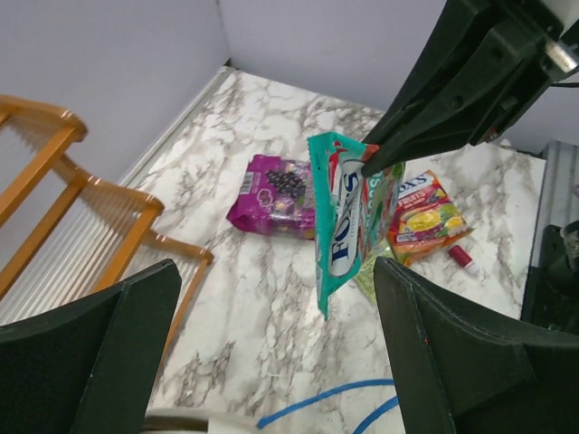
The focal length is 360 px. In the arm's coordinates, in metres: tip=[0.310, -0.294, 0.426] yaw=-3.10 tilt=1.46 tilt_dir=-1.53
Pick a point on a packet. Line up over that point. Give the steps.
Packet: at (339, 217)
Spot straight below the gripper: (299, 397)
Error right in the image ≈ 0.039 m
Error up in the image ≈ 0.076 m
Image right, in the arm's axes = (cos(yaw), sin(yaw)) = (cos(-3.10), sin(-3.10)) = (-0.999, -0.042)
Image up, in the arm's axes = (-sin(yaw), cos(yaw)) = (0.042, -0.999)
Move = error right × image right + error up × image up = 0.039 × (-0.999, -0.042) + 0.076 × (0.042, -0.999) = (-0.036, -0.078) m
Goal = tip + move = (0.310, -0.294) + (-0.036, -0.078) = (0.274, -0.372) m
Length of the move = √((-0.036)² + (-0.078)²) = 0.086 m
Lined up before the move (within 0.02 m)? 0.086 ≥ 0.02, so no
